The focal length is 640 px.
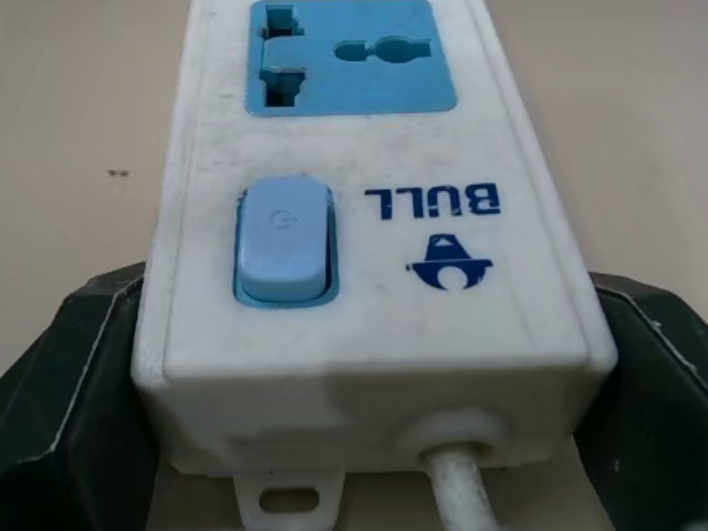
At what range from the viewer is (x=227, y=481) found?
0.10m

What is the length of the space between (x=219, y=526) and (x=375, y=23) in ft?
0.27

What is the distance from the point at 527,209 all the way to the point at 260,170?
3.5 centimetres

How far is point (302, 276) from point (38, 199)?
0.07 m

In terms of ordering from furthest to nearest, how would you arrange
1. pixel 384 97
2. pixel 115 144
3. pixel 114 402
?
pixel 115 144 → pixel 384 97 → pixel 114 402

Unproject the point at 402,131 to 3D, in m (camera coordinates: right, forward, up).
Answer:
(0.007, 0.088, 0.019)

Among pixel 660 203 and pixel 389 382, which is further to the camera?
pixel 660 203

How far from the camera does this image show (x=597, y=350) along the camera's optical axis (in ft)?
0.23

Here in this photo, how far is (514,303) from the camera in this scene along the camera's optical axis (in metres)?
0.07

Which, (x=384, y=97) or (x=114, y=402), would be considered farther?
(x=384, y=97)

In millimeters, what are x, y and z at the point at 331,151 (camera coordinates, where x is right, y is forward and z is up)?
(-3, 85, 15)

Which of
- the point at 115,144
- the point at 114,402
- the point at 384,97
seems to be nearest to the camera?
the point at 114,402

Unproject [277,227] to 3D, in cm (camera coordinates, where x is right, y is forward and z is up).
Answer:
(-0.9, 7.4, 0.5)

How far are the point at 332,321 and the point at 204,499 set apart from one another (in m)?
0.04

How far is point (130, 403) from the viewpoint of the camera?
6.8cm

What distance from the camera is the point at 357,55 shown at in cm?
10.3

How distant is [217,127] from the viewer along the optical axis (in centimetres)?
8.8

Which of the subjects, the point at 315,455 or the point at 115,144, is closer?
the point at 315,455

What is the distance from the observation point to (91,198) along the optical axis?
0.12 m

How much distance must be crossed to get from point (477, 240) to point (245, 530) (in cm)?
5.0

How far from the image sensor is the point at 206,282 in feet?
0.24

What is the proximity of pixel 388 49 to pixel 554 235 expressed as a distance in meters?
0.04

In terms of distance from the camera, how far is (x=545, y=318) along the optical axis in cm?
7.3
